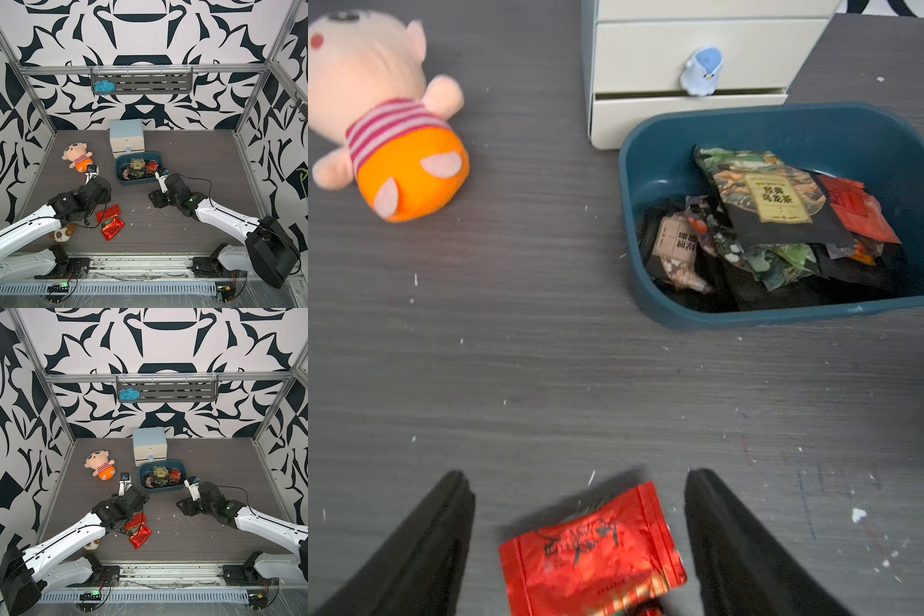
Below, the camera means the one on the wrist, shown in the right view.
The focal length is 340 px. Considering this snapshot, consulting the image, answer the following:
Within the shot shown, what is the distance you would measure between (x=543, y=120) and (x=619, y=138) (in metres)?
0.086

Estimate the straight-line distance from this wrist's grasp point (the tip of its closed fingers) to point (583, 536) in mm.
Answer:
148

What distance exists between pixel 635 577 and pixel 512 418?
0.120 metres

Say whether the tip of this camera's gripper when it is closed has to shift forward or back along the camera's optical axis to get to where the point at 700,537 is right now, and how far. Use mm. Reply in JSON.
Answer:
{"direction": "back", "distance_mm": 17}

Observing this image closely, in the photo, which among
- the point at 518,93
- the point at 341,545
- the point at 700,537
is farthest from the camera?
the point at 518,93

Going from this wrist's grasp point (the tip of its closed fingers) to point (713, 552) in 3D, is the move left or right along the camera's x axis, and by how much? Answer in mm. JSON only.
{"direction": "right", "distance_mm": 32}

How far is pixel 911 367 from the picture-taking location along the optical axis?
1.023 ft

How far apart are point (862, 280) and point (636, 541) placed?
23.6cm

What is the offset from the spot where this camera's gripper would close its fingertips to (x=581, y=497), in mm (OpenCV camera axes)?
(-12, 75, 145)

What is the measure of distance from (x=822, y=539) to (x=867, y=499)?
44mm

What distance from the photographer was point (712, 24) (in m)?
0.258

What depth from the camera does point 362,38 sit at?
0.780 ft

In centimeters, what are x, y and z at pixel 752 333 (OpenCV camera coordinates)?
(10.9, 1.9, 30.2)

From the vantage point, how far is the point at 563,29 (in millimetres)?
398

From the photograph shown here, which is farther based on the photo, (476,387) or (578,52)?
(578,52)

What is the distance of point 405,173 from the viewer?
23.6 centimetres

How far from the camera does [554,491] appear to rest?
239 mm

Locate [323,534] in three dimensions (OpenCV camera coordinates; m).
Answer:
(-0.195, 0.141, 0.208)

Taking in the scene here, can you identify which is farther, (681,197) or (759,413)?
(681,197)

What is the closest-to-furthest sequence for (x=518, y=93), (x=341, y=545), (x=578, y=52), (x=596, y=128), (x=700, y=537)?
(x=700, y=537), (x=341, y=545), (x=596, y=128), (x=518, y=93), (x=578, y=52)

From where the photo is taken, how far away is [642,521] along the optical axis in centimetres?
22.5

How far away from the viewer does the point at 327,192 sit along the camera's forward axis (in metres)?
0.288

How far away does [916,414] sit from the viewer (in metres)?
0.299

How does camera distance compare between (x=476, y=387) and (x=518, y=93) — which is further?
(x=518, y=93)

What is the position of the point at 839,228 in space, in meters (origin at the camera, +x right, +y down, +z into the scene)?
(0.155, -0.053, 0.266)

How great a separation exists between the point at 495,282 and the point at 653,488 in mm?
188

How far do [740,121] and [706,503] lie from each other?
0.974 ft
